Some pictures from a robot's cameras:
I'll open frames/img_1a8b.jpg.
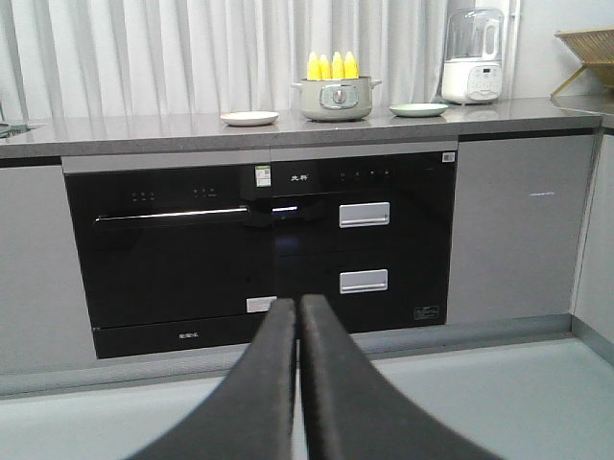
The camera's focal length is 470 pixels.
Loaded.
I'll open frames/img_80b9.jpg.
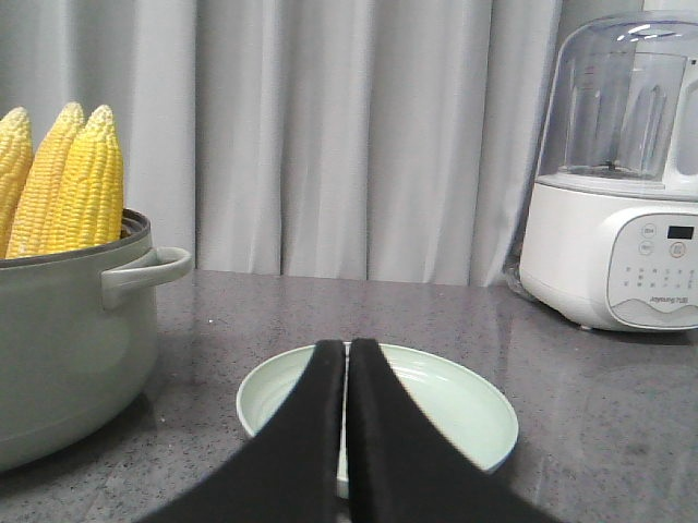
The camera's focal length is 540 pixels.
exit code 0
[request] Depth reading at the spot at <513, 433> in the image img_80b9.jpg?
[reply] About 0.36 meters from the camera.
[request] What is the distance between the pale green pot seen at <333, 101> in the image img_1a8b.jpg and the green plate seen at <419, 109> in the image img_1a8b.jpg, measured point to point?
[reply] Best guess: 0.30 meters.
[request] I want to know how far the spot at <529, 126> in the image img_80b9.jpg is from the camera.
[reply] 0.76 meters, roughly.
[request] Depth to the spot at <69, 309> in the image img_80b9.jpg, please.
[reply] Roughly 0.31 meters from the viewpoint.
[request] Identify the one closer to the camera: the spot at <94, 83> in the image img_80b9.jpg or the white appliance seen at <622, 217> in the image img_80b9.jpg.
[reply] Pretty sure it's the white appliance seen at <622, 217> in the image img_80b9.jpg.
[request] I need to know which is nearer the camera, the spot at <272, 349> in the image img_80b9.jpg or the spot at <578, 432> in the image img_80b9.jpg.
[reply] The spot at <578, 432> in the image img_80b9.jpg is in front.
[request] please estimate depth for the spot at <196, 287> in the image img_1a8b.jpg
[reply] Depth: 1.52 meters.
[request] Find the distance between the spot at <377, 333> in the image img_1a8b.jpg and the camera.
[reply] Roughly 1.68 meters from the viewpoint.
